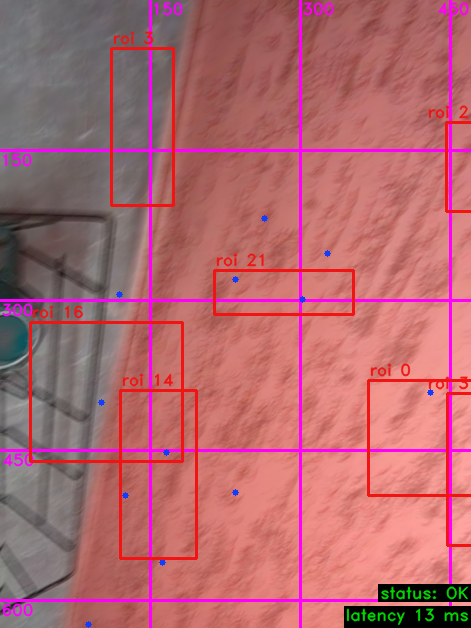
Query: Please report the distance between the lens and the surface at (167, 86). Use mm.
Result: Approximately 554 mm.
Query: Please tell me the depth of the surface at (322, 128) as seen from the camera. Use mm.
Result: Approximately 488 mm.
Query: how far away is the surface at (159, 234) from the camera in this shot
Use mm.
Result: Approximately 623 mm.
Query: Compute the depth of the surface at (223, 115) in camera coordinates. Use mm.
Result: Approximately 558 mm.
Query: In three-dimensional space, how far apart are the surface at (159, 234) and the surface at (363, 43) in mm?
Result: Approximately 277 mm.
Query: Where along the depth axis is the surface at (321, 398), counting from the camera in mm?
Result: Approximately 490 mm.
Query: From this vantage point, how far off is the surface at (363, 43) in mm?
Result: Approximately 465 mm.
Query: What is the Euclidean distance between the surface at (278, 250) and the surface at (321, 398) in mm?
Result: Approximately 156 mm.
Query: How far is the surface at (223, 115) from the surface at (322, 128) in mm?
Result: Approximately 119 mm.
